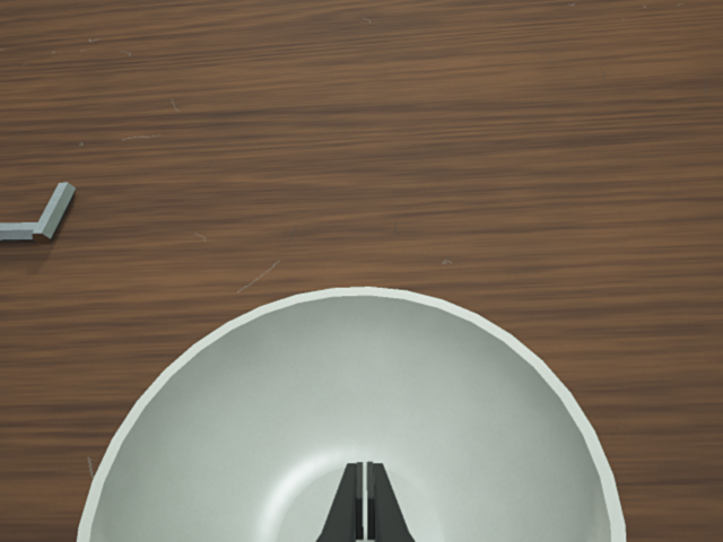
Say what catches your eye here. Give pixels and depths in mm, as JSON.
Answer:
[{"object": "bowl", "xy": [354, 398], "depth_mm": 193}]

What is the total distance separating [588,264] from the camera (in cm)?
23.1

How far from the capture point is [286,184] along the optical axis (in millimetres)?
275

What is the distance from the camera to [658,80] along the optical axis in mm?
297

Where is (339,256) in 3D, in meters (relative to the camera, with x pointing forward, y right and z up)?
(0.245, -0.009, 0.006)

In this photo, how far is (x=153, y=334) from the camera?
0.230m

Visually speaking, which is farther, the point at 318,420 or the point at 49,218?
the point at 49,218

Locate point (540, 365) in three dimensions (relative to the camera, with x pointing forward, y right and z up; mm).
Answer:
(157, 46, -24)

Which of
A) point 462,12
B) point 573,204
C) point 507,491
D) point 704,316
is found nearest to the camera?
point 507,491

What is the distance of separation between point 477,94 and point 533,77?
3.1 cm

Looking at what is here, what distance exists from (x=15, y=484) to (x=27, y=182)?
0.511 ft

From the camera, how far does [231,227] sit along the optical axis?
26.1cm

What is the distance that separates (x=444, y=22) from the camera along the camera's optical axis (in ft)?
1.145

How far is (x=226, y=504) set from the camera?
6.99 inches

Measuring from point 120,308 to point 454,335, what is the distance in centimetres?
13.7

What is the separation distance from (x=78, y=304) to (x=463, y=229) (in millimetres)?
158

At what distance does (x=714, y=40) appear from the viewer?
1.029 ft

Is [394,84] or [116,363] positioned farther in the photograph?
[394,84]
